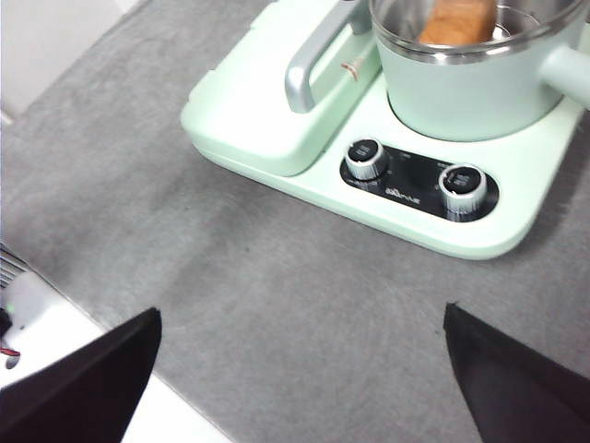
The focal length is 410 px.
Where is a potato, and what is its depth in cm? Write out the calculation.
Location: (458, 20)
Endpoints: (426, 23), (494, 23)
Apparent size = 494 - 426 = 68 px
Physical size ≈ 5.4 cm
Depth = focal length × physical size / apparent size = 410 × 5.4 / 68 = 32.6 cm
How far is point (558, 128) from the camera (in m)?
0.33
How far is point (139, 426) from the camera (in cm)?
36.7
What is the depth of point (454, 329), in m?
0.11
